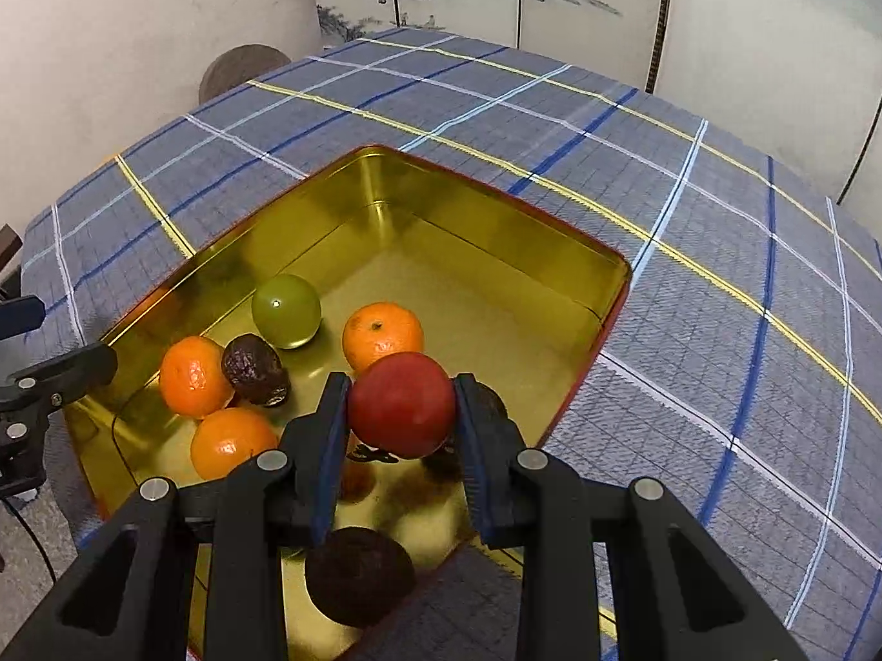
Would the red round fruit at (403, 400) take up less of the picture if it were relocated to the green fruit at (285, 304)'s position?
Yes

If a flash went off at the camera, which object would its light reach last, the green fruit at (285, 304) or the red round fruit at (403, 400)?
The green fruit

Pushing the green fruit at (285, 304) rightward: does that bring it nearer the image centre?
Yes

